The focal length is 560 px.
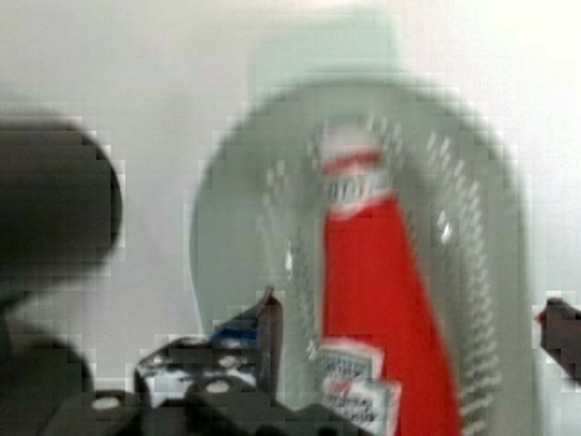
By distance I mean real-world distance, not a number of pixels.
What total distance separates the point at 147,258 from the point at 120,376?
6.6cm

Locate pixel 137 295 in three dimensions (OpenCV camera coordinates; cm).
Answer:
(-8.4, 4.3, 31.1)

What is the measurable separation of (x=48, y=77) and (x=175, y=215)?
0.101 meters

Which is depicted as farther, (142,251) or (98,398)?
(142,251)

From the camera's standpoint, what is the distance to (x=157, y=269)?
0.311 m

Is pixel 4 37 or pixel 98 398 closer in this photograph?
pixel 98 398

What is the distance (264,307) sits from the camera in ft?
0.484

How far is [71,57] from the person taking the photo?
30.6 cm

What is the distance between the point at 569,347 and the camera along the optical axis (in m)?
0.152

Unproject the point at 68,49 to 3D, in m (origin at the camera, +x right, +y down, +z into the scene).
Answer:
(-0.120, -0.091, 0.306)

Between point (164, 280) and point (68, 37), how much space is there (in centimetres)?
14.2

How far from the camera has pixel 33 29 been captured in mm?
306

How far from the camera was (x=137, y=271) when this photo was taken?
12.28 inches

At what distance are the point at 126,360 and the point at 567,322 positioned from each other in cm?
23.4

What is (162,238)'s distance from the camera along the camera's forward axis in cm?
31.0

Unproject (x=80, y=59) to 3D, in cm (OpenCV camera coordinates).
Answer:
(-11.4, -8.6, 30.6)

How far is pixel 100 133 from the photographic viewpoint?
307mm

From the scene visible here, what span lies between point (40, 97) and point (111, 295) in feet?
0.373

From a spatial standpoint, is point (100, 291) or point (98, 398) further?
point (100, 291)

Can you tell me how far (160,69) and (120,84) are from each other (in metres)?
0.023

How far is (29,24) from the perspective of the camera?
30.6cm
